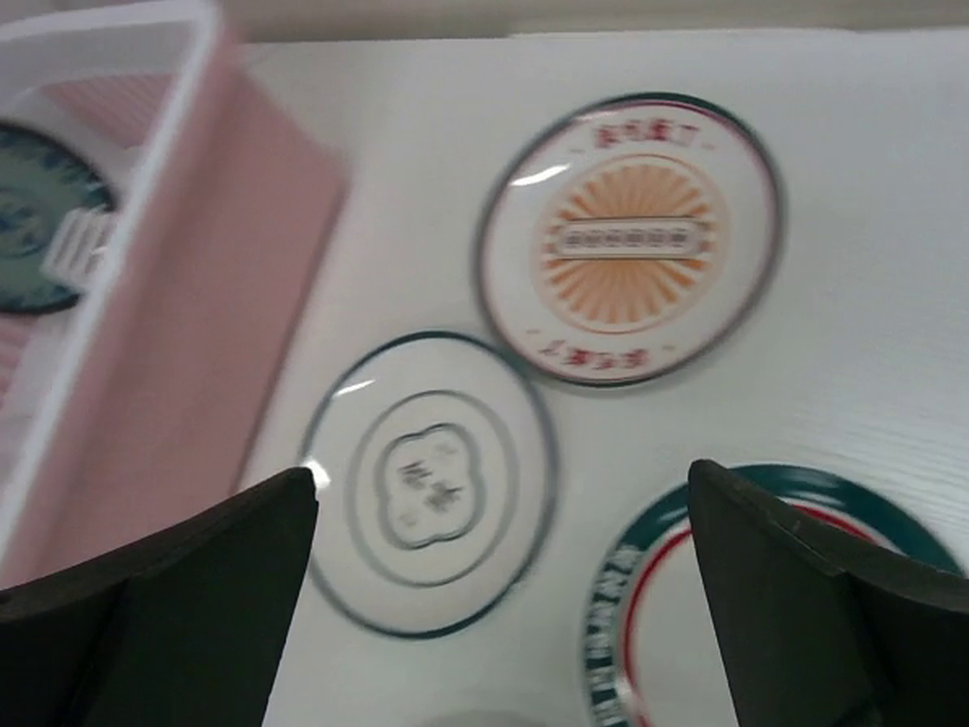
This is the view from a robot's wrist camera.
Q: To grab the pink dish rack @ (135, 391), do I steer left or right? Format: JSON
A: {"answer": "left"}
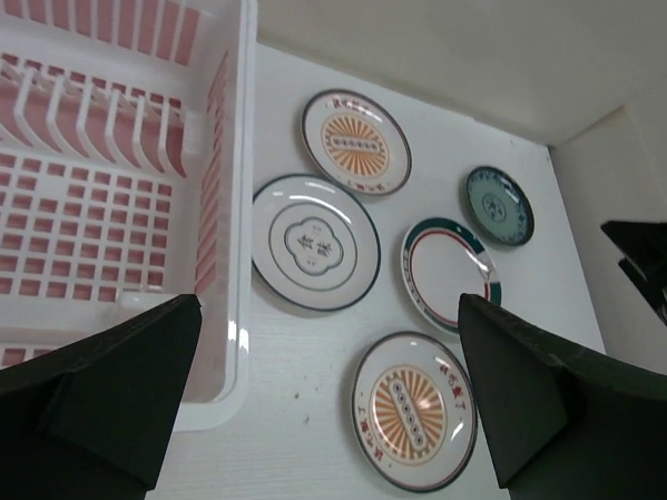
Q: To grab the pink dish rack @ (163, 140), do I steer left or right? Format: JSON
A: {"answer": "left"}
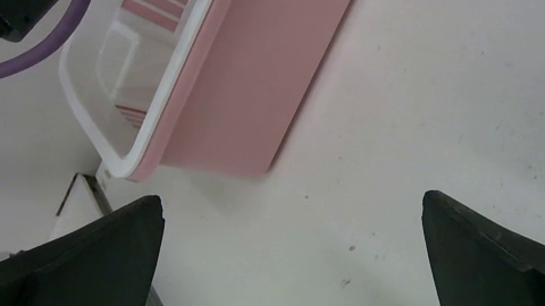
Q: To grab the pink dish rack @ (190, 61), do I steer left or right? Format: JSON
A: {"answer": "left"}
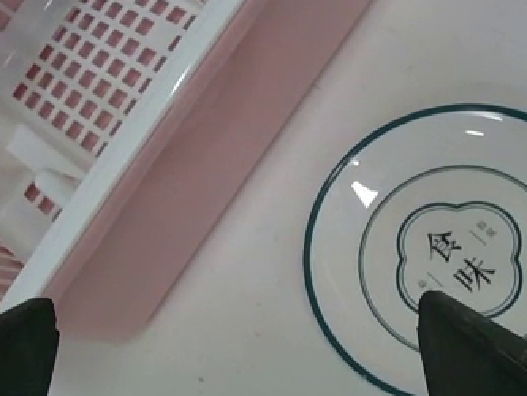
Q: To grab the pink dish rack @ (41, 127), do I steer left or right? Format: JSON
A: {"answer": "left"}
